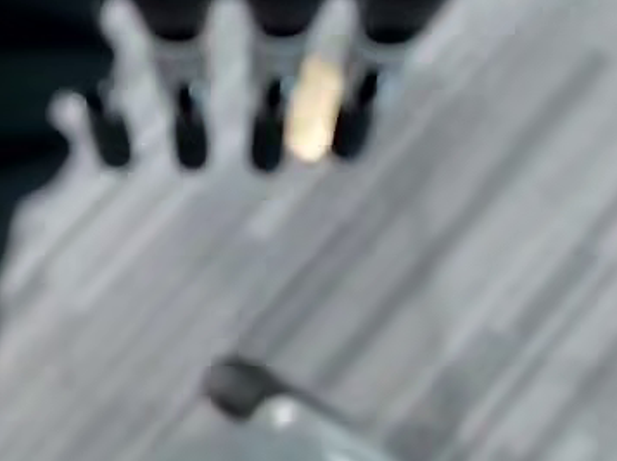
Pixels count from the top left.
Along the camera's viewing axis, pixel [508, 87] is 66.8 cm out.
Pixel [168, 297] is at a depth of 61.1 cm.
Pixel [132, 344] has a depth from the camera of 59.5 cm.
Pixel [146, 325] lies at roughly 60.1 cm from the camera.
Pixel [190, 389] sits 57.3 cm from the camera.
In camera coordinates, pixel [184, 401] has a depth of 57.2 cm.
The straight-line distance between pixel [190, 389] and pixel [146, 325] is 9.1 cm.
